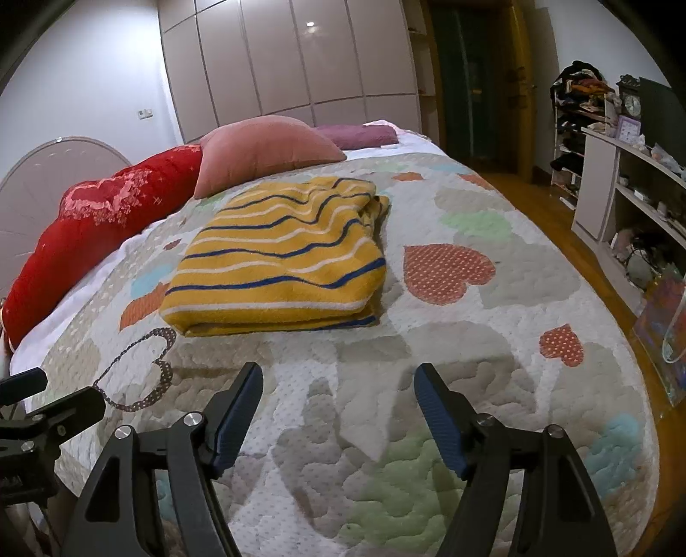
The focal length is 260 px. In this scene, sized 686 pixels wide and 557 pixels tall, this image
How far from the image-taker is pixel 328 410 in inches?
6.12

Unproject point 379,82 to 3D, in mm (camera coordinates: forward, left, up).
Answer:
(1526, -316, 1646)

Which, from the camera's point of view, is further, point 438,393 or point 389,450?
point 389,450

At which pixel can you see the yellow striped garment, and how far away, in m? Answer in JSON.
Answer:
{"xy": [283, 257], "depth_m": 0.229}

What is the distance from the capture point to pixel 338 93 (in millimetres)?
1621

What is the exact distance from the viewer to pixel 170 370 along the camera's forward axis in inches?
7.68

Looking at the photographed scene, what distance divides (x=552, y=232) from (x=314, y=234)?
171.8 centimetres

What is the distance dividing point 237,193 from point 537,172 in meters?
2.616

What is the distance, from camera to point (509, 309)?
0.186 meters

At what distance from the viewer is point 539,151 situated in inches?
61.92

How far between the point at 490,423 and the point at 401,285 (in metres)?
0.172

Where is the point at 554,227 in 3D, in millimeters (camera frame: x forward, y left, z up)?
(1251, -1419, 443)

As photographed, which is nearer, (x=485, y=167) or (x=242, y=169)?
(x=242, y=169)

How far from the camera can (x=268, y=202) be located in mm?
271

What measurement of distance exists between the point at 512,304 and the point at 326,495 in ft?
0.658

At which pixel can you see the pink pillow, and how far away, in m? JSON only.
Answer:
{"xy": [266, 150], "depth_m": 0.592}

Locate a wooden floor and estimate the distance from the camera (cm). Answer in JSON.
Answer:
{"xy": [549, 214], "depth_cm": 137.0}

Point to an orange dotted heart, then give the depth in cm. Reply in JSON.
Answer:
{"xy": [446, 270], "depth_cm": 23.6}

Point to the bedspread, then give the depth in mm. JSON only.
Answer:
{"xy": [472, 343], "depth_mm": 172}

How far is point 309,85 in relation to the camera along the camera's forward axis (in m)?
1.581

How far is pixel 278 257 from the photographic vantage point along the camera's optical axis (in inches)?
9.00

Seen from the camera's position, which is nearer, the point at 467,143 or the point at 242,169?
the point at 242,169
